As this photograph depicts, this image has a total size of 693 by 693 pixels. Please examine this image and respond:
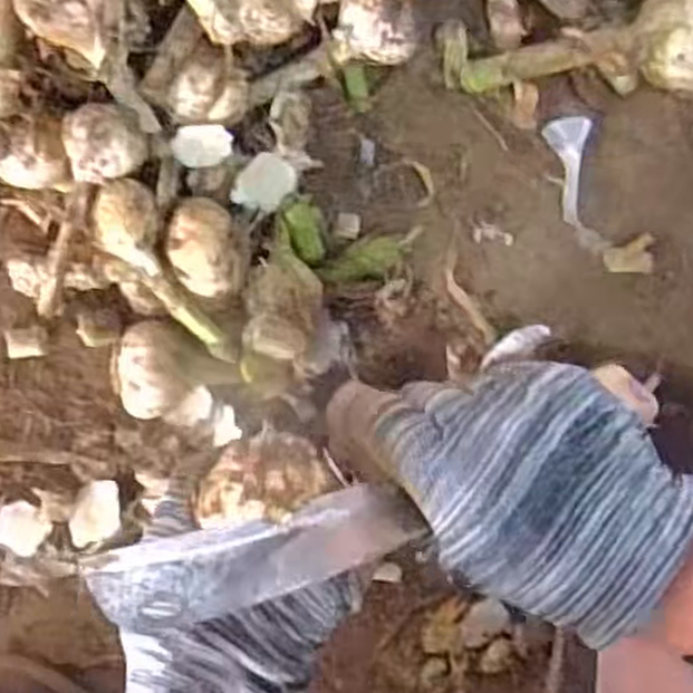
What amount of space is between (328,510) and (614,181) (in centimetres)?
35.3

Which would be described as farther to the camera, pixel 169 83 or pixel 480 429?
pixel 169 83

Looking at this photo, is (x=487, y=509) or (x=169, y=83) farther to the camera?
(x=169, y=83)

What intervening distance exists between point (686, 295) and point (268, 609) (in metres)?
0.382

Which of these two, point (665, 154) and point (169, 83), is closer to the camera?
point (169, 83)

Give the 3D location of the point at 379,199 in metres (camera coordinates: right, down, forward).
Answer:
(0.019, -0.086, 0.507)

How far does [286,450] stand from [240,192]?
0.673 feet

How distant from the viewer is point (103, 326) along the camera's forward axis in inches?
18.66

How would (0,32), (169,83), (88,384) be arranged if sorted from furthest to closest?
1. (88,384)
2. (169,83)
3. (0,32)

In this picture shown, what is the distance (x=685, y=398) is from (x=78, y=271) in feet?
1.176

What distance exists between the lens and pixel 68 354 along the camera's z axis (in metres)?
0.473

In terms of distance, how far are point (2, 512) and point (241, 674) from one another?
23.5 centimetres

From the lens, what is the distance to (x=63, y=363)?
1.554ft

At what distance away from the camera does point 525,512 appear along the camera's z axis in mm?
288

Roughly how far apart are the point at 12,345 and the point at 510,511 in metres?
0.295

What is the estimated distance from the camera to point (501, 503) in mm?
285

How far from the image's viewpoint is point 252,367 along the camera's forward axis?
1.519 ft

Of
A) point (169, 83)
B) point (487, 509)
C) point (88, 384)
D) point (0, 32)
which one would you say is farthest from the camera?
point (88, 384)

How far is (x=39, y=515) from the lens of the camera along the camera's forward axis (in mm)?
469

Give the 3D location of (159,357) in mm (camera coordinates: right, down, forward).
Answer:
(-96, 5, 442)

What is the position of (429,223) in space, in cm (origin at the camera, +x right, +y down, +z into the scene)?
(4.7, -7.2, 51.2)

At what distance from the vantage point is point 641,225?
1.848ft

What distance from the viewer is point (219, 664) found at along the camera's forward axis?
0.952 feet
